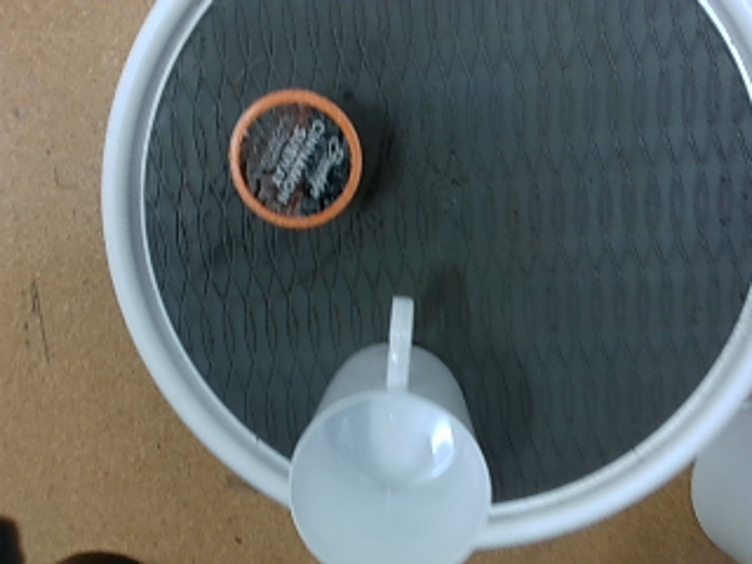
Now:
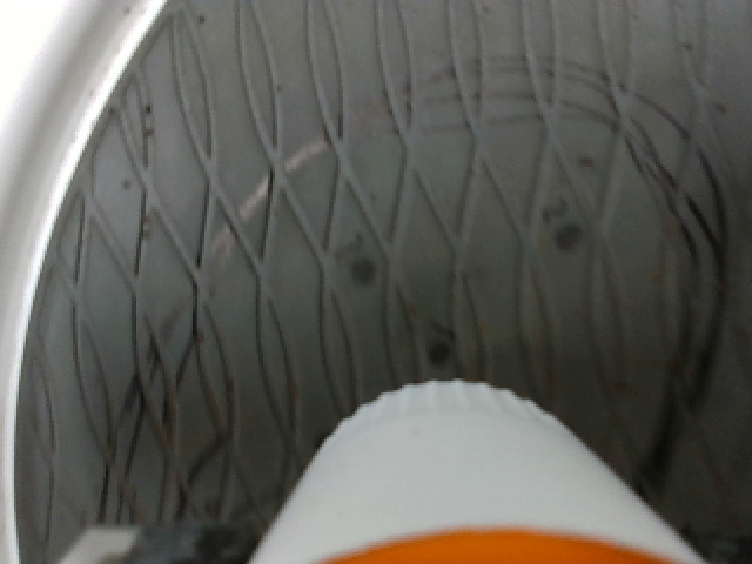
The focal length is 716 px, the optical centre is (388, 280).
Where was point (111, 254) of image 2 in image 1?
[187, 95]
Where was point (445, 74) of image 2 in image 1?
[307, 38]
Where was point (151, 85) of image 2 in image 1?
[205, 35]
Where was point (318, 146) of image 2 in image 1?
[263, 60]
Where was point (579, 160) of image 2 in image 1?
[350, 71]
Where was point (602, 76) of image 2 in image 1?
[358, 44]
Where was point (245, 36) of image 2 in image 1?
[239, 20]
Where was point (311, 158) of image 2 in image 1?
[261, 64]
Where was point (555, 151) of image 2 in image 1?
[343, 68]
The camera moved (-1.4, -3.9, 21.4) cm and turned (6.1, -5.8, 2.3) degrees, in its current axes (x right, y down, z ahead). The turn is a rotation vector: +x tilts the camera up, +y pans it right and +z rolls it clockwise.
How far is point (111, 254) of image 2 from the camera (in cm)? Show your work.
Same point in image 1: (187, 95)
Lens distortion: small
With the camera's turn undone = (187, 95) rotated by (-6.1, 5.8, -2.3) degrees = (261, 184)
Parallax in x = 261 − 111 = 150 px
Pixels from centre = 261 − 388 = -127 px
Depth = (focal length × move right − pixels from centre × move ahead) / parallax = (716 × (-1.4) − (-127) × 21.4) / 150 = (-1002.4 − (-2717.8)) / 150 = 1715.4 / 150 = 11.4 cm
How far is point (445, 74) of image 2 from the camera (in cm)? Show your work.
Same point in image 1: (307, 38)
Lens distortion: small
With the camera's turn undone = (307, 38) rotated by (-6.1, 5.8, -2.3) degrees = (373, 123)
Parallax in x = 373 − 445 = -72 px
Pixels from centre = 373 − 388 = -15 px
Depth = (focal length × move right − pixels from centre × move ahead) / parallax = (716 × (-1.4) − (-15) × 21.4) / (-72) = (-1002.4 − (-321)) / (-72) = -681.4 / (-72) = 9.5 cm
